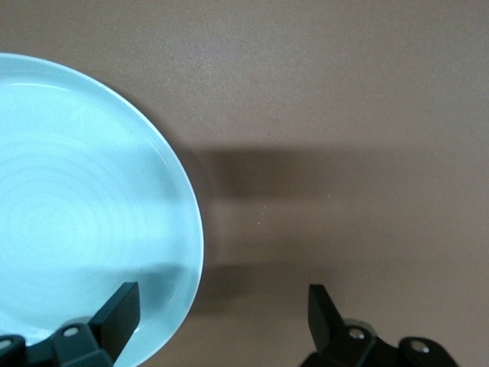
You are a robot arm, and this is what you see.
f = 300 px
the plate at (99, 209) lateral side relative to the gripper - Left
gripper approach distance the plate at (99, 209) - 1.1 cm
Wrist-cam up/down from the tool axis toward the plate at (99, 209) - Up
